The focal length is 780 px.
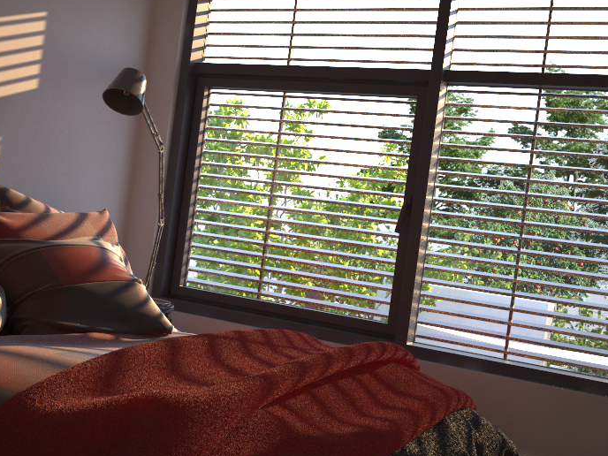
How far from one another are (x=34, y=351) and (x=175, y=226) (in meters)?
2.47

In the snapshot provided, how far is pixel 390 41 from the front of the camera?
417cm

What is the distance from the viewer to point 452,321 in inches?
156

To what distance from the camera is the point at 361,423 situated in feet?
6.56

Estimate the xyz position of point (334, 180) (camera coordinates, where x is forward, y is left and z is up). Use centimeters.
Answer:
(425, -16, 26)

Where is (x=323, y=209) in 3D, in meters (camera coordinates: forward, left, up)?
(4.27, -0.10, 0.10)

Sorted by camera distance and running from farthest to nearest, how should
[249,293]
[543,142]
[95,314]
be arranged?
[249,293], [543,142], [95,314]

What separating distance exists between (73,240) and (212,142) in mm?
1716

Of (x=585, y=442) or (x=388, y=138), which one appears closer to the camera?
(x=585, y=442)

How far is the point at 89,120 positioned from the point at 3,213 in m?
1.21

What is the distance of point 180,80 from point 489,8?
1746mm

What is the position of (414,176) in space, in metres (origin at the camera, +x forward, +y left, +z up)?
(4.03, -0.56, 0.26)

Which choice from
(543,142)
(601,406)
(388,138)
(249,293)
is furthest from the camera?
(249,293)

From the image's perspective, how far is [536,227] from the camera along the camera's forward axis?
3.83 m

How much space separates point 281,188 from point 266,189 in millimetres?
93

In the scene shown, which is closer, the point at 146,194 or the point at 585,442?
the point at 585,442

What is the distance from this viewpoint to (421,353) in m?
3.90

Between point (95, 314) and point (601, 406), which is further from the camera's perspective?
point (601, 406)

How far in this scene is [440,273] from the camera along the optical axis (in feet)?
13.1

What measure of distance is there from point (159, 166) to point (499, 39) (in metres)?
1.84

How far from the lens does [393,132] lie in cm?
413

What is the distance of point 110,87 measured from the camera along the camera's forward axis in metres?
3.46

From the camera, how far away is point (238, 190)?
4479 mm
